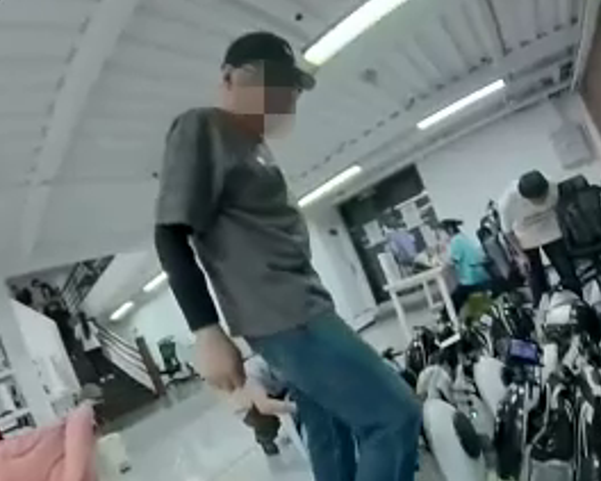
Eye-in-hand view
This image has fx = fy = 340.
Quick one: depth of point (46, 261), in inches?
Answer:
Its depth is about 141.5 in.
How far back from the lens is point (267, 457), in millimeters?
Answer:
Roughly 1966 mm from the viewpoint.
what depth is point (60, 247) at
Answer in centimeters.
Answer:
It's roughly 378.8 cm from the lens.
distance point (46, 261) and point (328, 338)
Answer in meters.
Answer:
My estimate is 4.222 m.
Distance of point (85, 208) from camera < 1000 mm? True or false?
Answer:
false
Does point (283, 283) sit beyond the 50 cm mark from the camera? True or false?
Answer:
true
